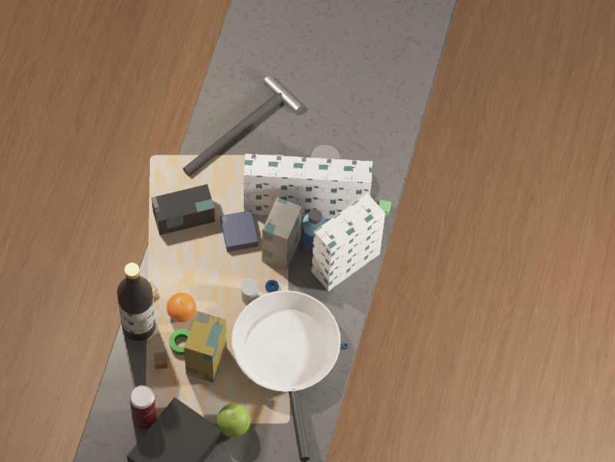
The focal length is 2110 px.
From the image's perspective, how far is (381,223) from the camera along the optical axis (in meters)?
4.631

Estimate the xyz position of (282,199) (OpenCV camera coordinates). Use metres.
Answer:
(-0.056, -0.072, 4.742)

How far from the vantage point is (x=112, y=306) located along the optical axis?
5389 mm

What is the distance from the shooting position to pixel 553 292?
5435 millimetres

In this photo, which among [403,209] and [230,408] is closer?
[230,408]

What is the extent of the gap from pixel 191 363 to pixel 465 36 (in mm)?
1590

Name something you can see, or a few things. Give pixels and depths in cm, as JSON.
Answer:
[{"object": "bottle", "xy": [310, 226], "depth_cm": 469.7}]

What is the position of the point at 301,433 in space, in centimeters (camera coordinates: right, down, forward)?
(-1.2, 43.4, 452.8)

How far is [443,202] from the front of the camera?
18.175 feet

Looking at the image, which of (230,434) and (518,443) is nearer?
(230,434)

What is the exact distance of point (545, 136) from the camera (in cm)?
563.1

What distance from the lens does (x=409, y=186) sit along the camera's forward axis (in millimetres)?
5557

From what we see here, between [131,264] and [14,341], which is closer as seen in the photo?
[131,264]

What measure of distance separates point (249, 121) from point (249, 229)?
278 millimetres

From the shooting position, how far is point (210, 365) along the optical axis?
4.552 metres

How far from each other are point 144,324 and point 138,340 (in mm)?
83

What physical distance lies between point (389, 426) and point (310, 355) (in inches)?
26.11

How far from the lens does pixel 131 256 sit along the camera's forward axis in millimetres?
5450
